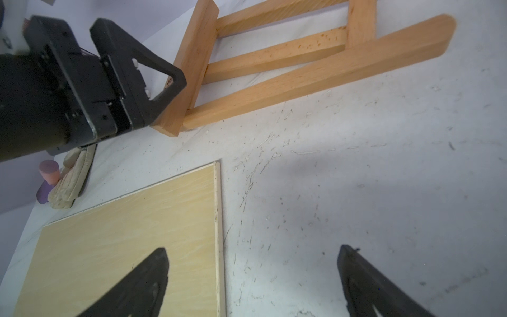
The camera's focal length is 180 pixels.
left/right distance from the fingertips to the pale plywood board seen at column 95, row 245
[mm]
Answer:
Left by 230 millimeters
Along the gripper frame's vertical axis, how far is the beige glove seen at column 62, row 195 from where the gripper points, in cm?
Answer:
Down by 12 centimeters
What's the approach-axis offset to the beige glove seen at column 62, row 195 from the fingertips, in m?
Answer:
0.20 meters
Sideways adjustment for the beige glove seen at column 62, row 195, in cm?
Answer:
Left by 35 centimeters
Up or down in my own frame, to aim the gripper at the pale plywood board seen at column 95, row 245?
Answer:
Down
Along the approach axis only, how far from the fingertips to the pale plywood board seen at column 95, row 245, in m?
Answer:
0.11 meters
